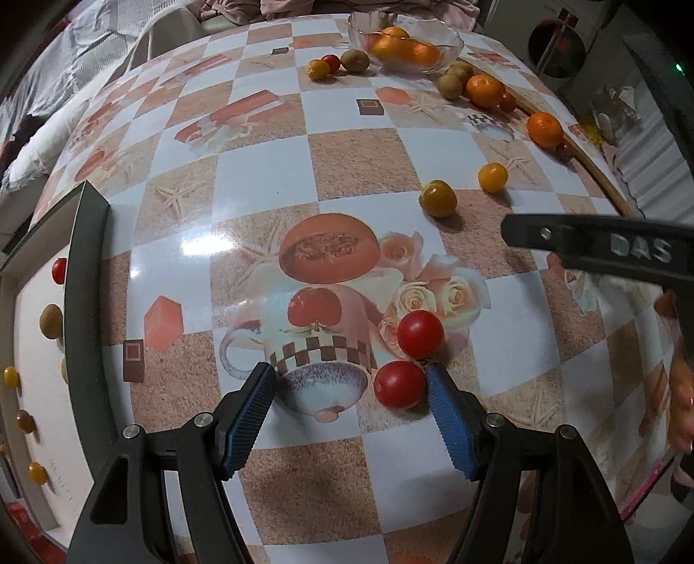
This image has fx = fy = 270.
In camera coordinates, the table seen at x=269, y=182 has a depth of 15 centimeters.
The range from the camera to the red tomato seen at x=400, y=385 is 11 centimeters.
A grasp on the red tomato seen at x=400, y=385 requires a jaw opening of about 2 centimeters.
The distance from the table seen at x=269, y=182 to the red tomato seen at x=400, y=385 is 14 centimeters.
